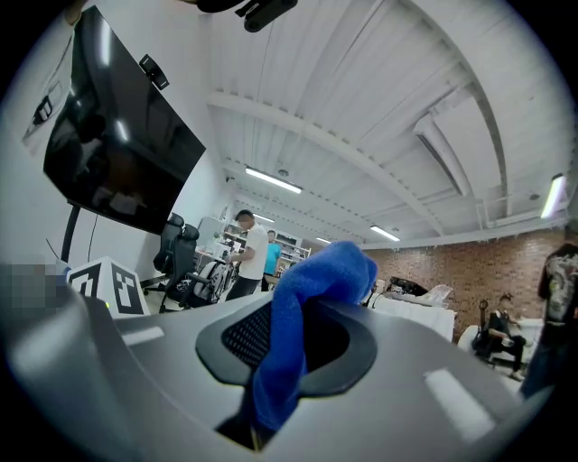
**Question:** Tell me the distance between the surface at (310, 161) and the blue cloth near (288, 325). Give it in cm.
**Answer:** ~269.4 cm

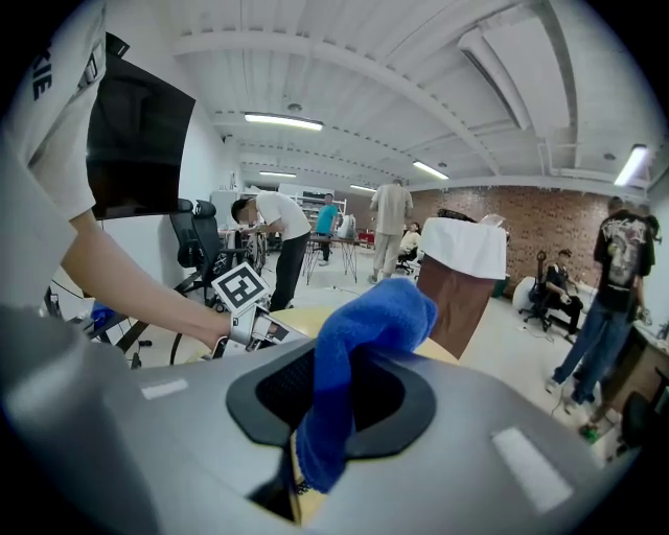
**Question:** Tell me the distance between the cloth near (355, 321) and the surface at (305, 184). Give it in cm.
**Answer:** ~547.2 cm

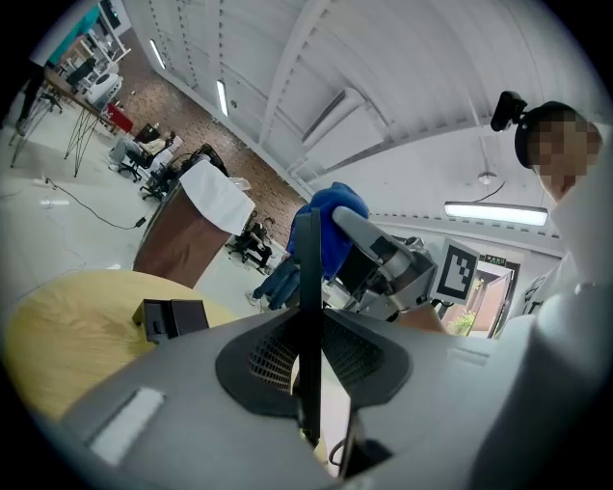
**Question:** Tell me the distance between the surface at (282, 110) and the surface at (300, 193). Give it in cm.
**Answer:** ~245.2 cm

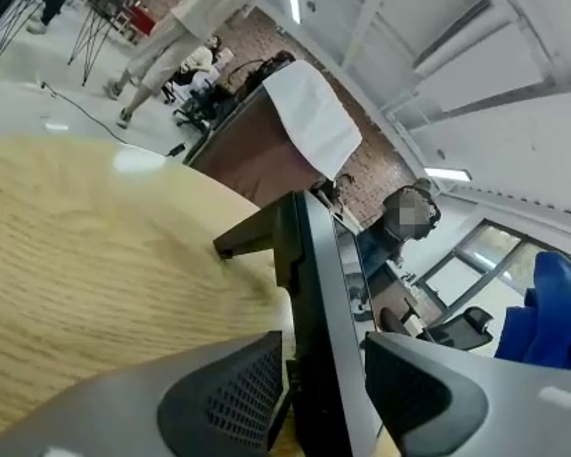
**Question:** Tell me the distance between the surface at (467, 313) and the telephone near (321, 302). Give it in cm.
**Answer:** ~199.2 cm

